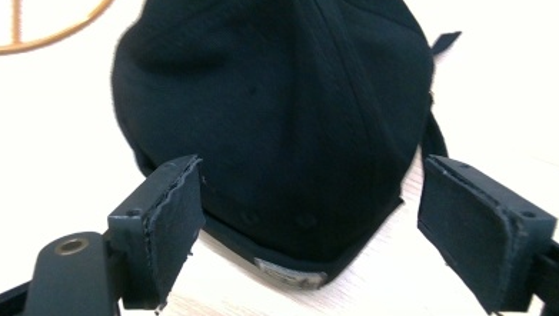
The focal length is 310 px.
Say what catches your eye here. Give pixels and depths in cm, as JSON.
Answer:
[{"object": "cap", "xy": [282, 102], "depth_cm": 12.4}]

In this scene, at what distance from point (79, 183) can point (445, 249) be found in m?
0.19

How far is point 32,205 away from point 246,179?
13.8 cm

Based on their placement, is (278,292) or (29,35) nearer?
(278,292)

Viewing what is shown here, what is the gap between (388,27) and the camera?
0.459ft

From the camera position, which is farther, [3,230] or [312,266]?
[3,230]

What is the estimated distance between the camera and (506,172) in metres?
0.21

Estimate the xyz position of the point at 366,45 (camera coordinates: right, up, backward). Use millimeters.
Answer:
(38, 49, -132)

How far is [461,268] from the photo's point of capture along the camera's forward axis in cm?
7.8

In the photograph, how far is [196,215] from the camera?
0.09m

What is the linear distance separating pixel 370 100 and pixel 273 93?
0.04 meters

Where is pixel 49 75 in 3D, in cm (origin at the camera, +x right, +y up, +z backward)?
(-15.7, 5.7, -21.2)

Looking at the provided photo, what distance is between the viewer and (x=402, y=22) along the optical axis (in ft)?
0.48

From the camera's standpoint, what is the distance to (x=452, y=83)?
23.5 centimetres

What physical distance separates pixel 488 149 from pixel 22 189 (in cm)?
29.9

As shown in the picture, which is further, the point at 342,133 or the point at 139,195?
the point at 342,133

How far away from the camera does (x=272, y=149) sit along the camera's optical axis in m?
0.12

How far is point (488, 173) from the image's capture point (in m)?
0.21
